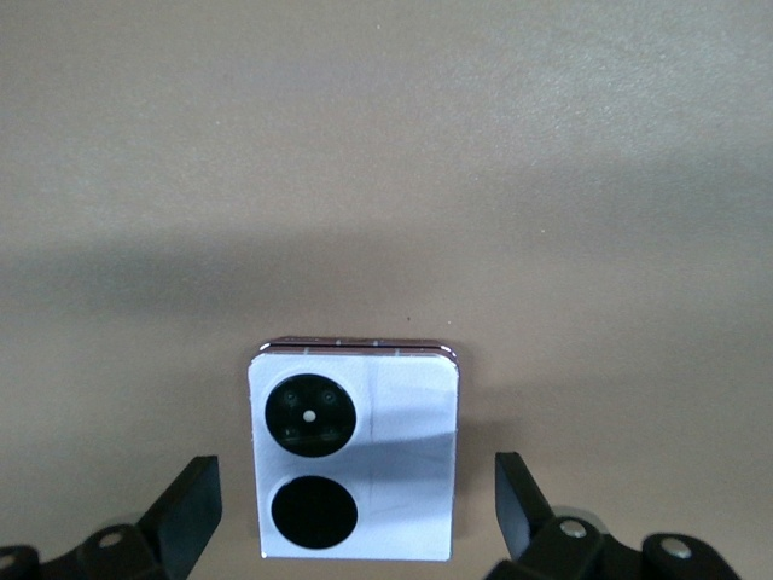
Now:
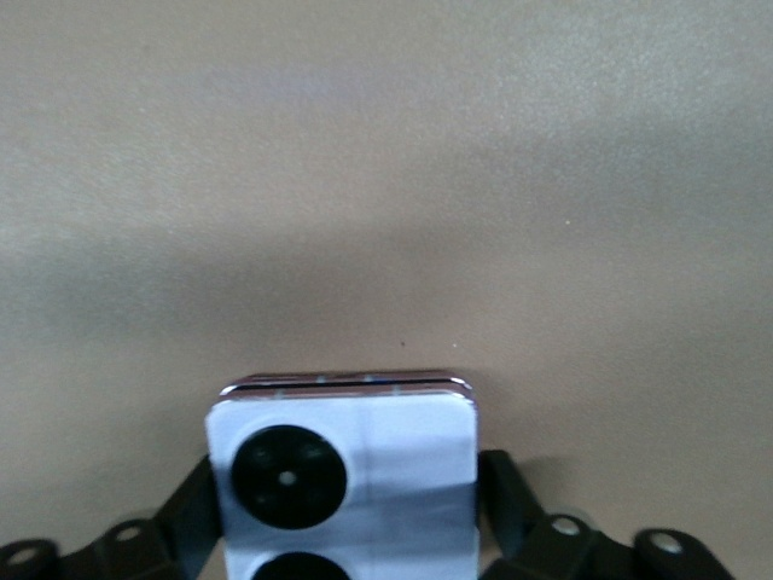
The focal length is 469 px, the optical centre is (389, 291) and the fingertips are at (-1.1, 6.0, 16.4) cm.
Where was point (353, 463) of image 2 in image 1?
[361, 407]
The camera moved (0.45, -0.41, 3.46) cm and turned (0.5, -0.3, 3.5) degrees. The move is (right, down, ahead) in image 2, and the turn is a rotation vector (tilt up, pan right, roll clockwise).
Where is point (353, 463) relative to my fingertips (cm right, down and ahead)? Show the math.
In image 1: (361, 407)
Lens distortion: small
With the camera's turn undone = (361, 407) rotated by (-0.5, 0.3, -3.5) degrees = (371, 413)
Shift in y = 413 - 463 = -50 px
Pixels from centre = 413 - 291 = 122 px
Depth = (focal length * move down - pixels from centre * move ahead) / shift = (469 * (-0.41) - 122 * 3.46) / (-50) = (-192.29 - 422.12) / (-50) = -614.41 / (-50) = 12.3 cm
Right of the camera = (x - centre x) * depth / focal length = (353 - 389) * 12.3 / 469 = -0.9 cm
Down from the camera = (y - centre y) * depth / focal length = (463 - 291) * 12.3 / 469 = 4.5 cm
Offset = (right, down, depth) - fingertips = (-0.9, 4.5, 12.3) - (-1.1, 6.0, 16.4) = (0.2, -1.5, -4.1) cm
If I closed now, would that point be between the fingertips? no
